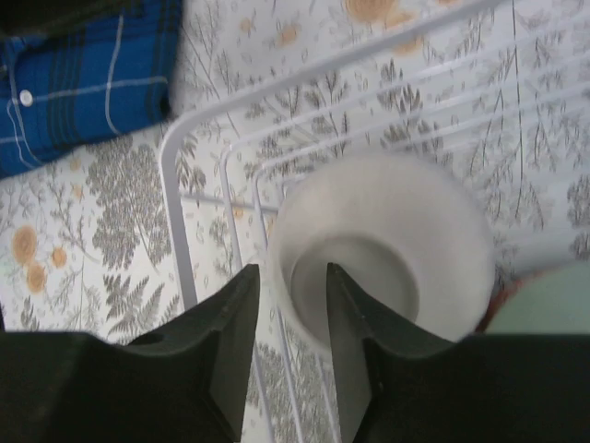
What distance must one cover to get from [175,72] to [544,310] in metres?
0.321

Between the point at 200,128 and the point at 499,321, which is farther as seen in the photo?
the point at 200,128

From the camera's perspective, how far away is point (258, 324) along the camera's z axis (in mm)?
271

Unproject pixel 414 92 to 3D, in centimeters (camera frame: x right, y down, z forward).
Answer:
(8.0, -8.9, 24.3)

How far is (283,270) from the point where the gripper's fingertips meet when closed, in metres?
0.012

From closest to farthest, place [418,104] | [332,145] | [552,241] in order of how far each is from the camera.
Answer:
[552,241] → [418,104] → [332,145]

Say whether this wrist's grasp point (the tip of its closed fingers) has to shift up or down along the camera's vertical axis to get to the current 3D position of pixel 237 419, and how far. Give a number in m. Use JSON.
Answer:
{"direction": "down", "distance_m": 0.035}

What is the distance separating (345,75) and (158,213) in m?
0.192

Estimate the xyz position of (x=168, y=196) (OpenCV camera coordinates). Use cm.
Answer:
(-5.8, -1.3, 16.6)

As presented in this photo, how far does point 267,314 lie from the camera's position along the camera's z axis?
0.268m

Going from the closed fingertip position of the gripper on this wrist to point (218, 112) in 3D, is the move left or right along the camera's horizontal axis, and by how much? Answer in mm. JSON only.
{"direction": "left", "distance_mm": 34}

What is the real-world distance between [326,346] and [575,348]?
0.411 feet

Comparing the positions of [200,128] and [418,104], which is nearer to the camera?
[418,104]

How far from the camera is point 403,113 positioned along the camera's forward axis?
244 mm

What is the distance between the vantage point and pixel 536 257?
209 mm

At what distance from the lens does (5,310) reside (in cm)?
37.9

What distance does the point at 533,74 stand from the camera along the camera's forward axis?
0.713 ft

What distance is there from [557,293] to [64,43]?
416 millimetres

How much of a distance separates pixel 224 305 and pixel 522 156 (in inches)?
8.09

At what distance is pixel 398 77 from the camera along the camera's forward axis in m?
0.247

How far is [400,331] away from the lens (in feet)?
0.260

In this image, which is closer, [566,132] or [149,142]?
[566,132]

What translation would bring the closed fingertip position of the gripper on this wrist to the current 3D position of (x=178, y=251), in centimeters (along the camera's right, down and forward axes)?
(-5.1, -0.8, 1.3)

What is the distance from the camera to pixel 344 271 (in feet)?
0.429

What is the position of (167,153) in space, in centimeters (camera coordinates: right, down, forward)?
(-6.0, -3.3, 16.8)

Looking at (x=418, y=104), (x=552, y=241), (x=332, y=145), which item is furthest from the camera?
(x=332, y=145)

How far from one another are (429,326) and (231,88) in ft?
0.783
